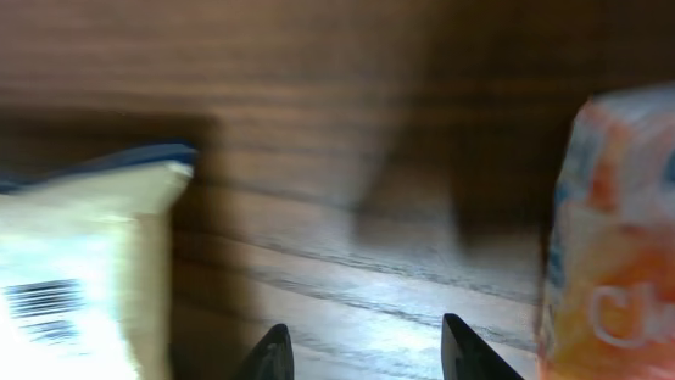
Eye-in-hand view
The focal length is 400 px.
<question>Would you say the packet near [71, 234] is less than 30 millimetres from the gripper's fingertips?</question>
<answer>no</answer>
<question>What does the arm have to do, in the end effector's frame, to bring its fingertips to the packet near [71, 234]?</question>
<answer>left by 74 millimetres, up by 23 millimetres, forward by 18 millimetres</answer>
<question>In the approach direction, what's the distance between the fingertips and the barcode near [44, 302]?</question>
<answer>roughly 9 millimetres</answer>
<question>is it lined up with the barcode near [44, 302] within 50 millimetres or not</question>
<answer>no</answer>
